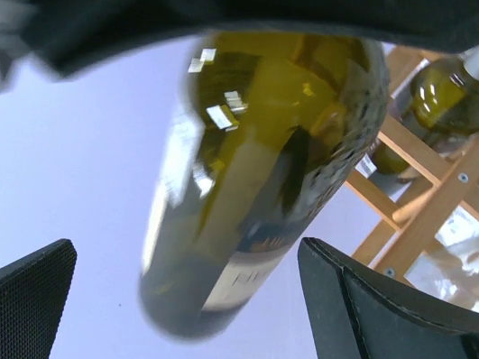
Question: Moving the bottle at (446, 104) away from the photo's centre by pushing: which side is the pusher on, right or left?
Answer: left

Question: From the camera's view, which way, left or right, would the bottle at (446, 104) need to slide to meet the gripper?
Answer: left

